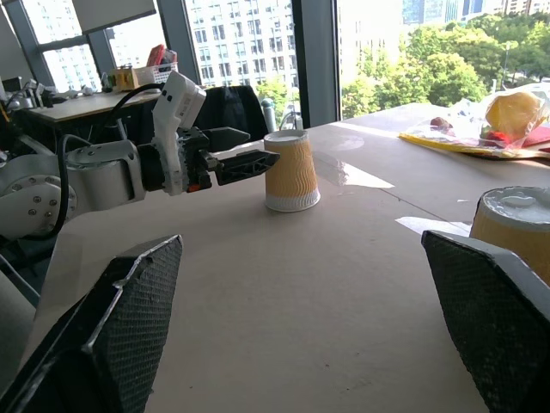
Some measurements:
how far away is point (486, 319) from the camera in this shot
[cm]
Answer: Looks like 7.3 cm.
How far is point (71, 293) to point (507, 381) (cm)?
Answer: That's roughly 34.8 cm.
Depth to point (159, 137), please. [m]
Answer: Close to 0.320 m.
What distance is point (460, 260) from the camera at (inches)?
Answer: I'd say 3.3 in.
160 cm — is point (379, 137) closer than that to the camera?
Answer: yes
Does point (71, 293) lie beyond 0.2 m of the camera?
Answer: yes
